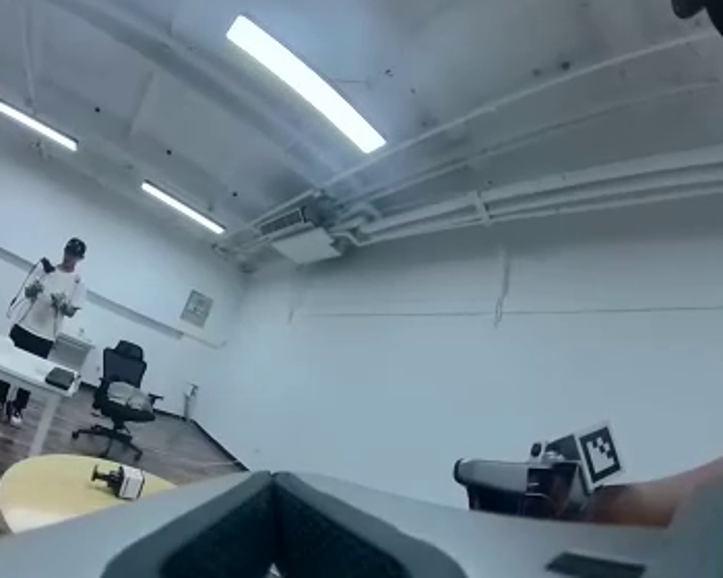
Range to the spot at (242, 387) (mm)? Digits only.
4416
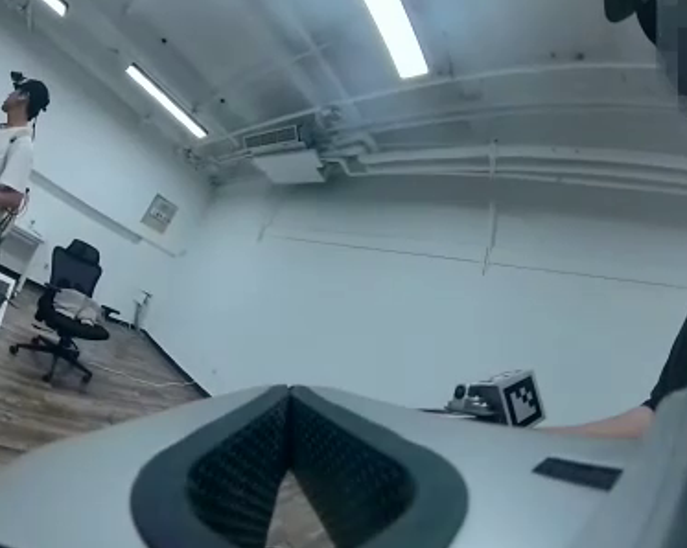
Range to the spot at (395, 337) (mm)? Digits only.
2533
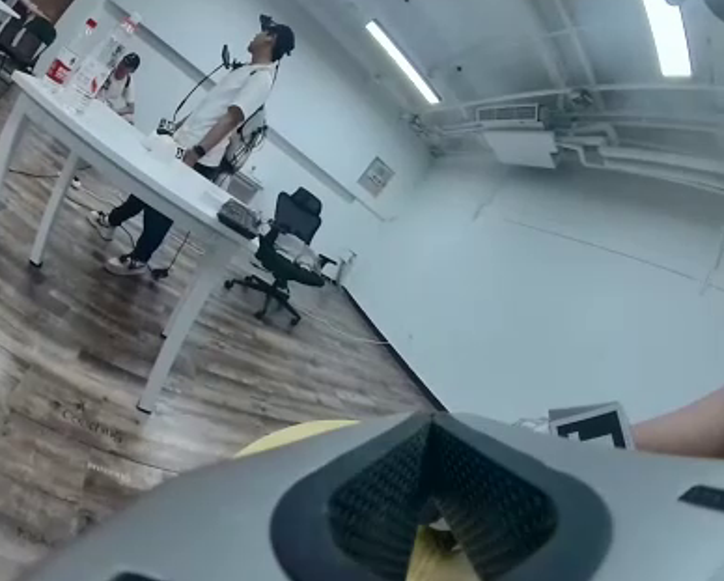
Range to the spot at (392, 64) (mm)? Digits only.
3547
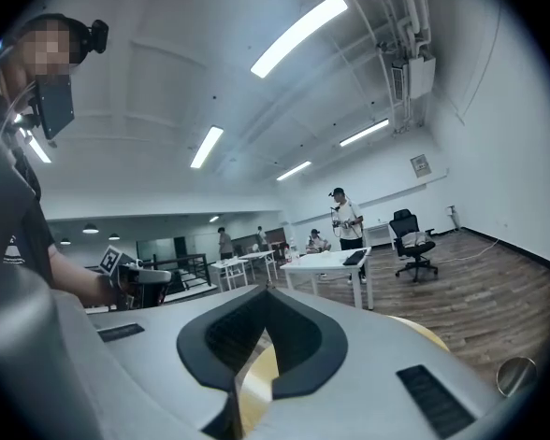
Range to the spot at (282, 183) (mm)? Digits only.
6593
